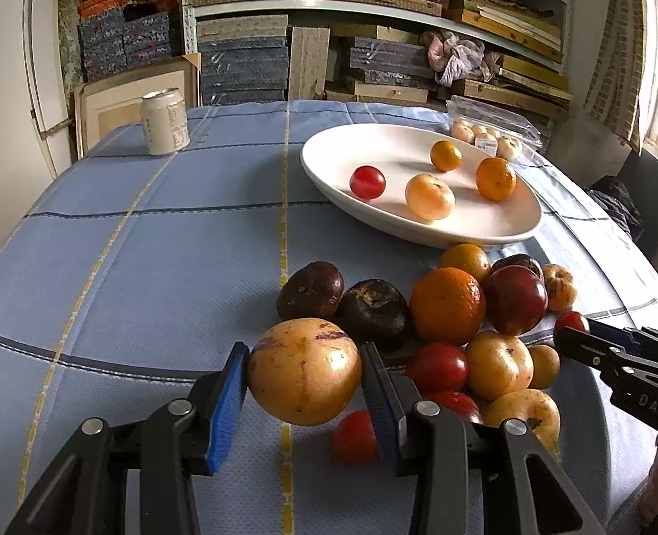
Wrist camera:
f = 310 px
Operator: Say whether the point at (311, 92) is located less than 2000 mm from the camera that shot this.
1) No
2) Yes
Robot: 2
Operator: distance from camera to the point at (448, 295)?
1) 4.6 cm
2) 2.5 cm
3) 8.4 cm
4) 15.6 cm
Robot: 4
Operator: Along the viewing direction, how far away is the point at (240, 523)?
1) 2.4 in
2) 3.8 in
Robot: 2
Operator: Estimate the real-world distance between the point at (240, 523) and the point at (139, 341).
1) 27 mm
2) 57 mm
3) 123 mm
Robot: 3
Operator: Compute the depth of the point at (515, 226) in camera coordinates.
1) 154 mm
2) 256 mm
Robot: 2
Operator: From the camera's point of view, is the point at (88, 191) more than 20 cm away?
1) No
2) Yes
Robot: 2
